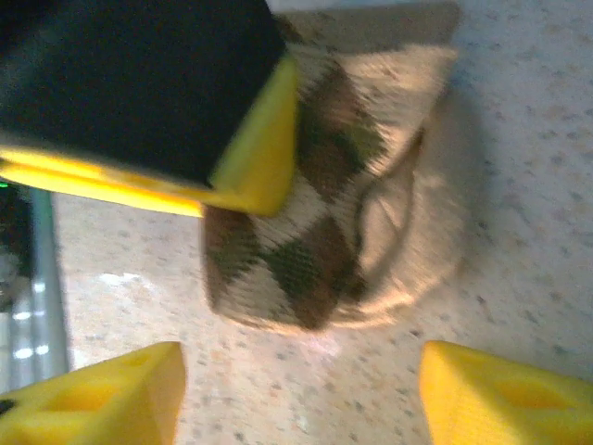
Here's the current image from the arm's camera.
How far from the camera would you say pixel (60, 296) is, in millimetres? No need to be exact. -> roughly 236 mm
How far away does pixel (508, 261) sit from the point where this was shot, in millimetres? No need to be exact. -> roughly 94 mm
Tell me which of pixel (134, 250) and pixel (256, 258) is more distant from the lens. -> pixel (134, 250)
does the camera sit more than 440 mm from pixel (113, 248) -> no
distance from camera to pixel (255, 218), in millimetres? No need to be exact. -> roughly 95 mm
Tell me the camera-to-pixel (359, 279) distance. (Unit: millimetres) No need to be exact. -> roughly 106 mm
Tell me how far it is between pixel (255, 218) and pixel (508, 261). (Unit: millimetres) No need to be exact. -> roughly 67 mm
